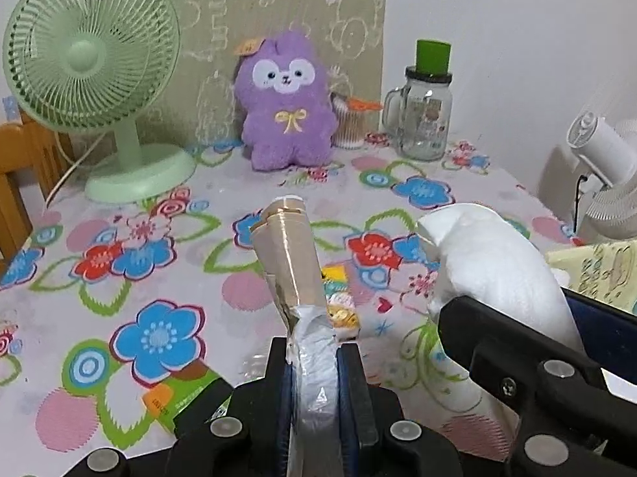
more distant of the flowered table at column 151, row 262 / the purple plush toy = The purple plush toy.
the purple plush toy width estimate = 129 millimeters.
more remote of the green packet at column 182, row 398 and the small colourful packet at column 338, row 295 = The small colourful packet.
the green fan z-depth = 365 millimeters.
